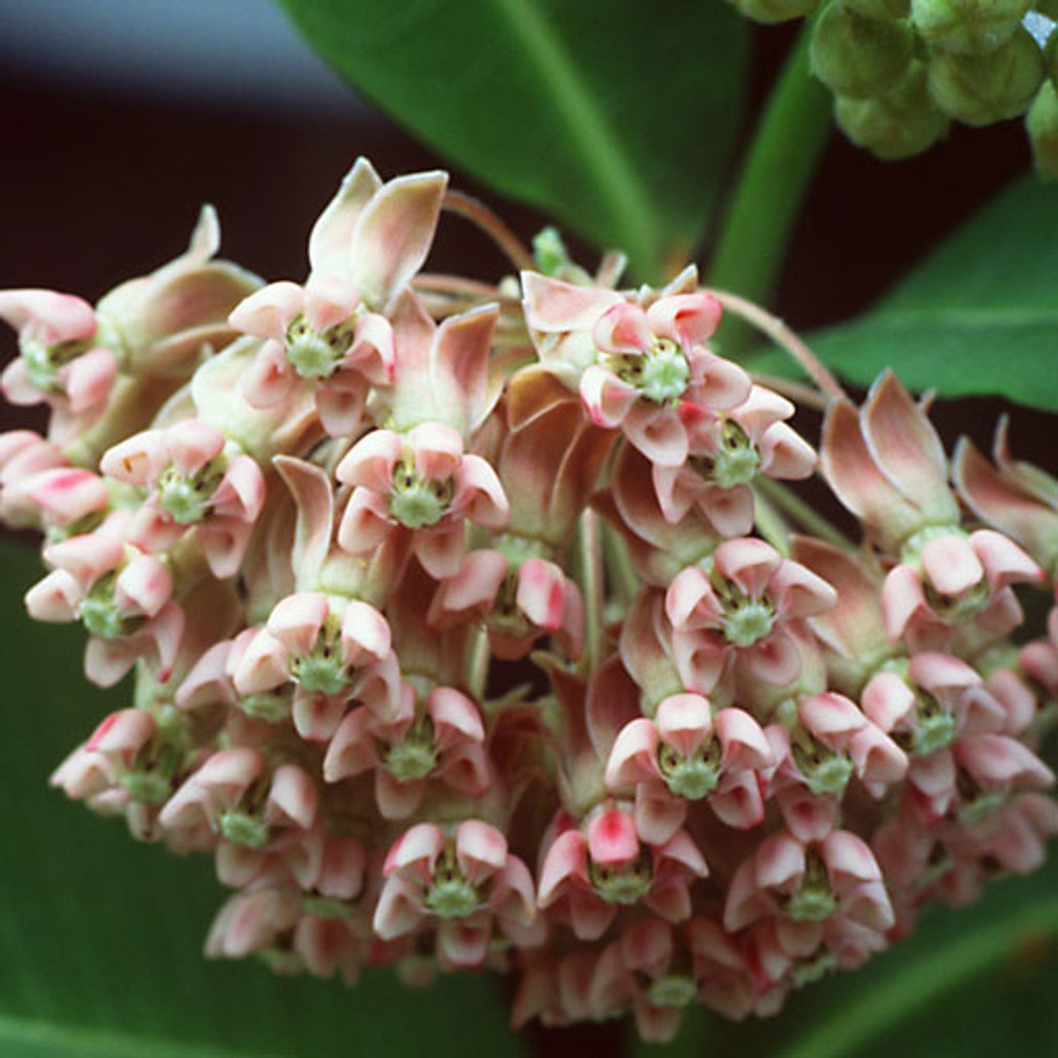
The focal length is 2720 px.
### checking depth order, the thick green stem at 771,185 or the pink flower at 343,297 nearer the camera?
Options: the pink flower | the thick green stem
the pink flower

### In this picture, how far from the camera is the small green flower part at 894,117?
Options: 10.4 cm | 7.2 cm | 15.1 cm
15.1 cm

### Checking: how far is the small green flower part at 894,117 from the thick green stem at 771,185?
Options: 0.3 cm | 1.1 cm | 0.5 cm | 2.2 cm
2.2 cm

